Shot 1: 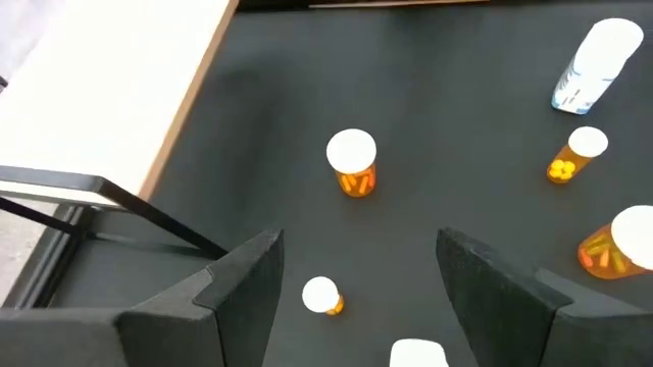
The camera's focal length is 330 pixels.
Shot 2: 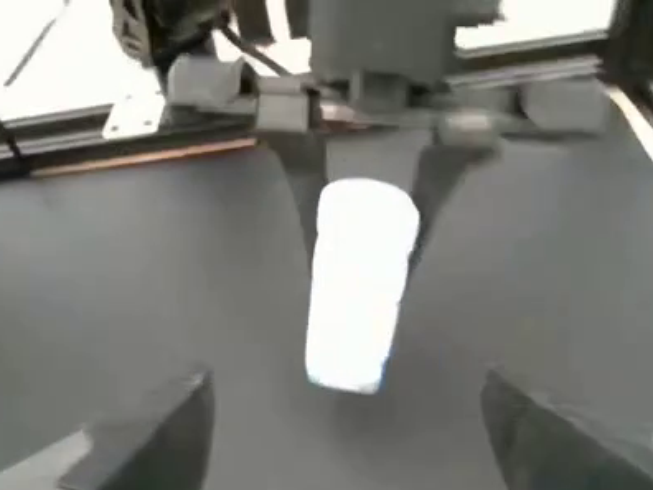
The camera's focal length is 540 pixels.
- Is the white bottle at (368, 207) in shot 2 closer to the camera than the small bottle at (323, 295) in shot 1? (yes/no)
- Yes.
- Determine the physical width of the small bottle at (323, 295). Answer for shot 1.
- Approximately 3.3 centimetres.
